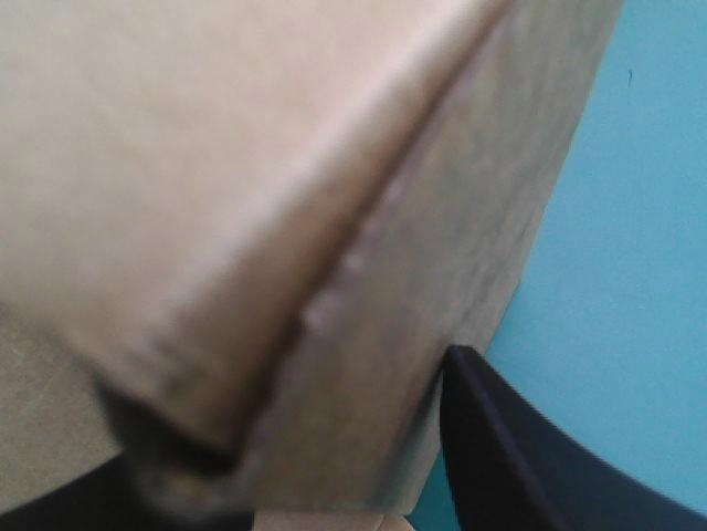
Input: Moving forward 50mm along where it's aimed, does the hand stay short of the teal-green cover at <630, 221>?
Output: Yes
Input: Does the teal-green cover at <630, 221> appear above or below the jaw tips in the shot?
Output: In the shot, the teal-green cover at <630, 221> is above the jaw tips.
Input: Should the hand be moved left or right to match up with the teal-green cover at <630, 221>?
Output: I'd say right.
